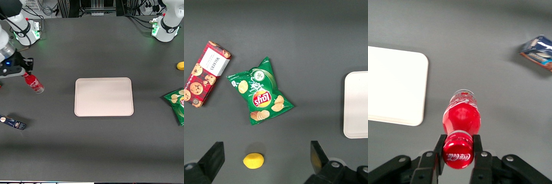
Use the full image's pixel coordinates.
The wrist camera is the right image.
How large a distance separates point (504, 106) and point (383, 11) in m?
0.54

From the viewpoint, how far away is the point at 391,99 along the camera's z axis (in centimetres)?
55.2

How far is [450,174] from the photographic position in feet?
1.92

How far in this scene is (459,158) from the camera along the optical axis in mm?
125

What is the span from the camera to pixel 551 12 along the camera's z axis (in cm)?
48.4

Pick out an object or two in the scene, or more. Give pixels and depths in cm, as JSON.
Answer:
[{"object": "bottle", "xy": [461, 116], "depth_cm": 17.5}]

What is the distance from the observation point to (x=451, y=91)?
539 mm

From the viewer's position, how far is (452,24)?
507 millimetres

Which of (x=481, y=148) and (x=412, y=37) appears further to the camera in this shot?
(x=412, y=37)

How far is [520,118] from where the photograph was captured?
0.54 meters

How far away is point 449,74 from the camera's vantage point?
531 mm

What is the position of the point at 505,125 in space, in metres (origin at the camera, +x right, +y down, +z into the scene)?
(0.172, 0.124, 0.544)

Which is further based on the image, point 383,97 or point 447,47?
point 383,97

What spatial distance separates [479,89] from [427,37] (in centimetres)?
25.7

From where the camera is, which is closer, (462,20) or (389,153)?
(462,20)

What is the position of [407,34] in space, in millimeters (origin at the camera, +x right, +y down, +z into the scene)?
(-182, -202, 520)

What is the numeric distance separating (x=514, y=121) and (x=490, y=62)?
9.32 inches

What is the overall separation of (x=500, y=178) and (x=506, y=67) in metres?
0.47
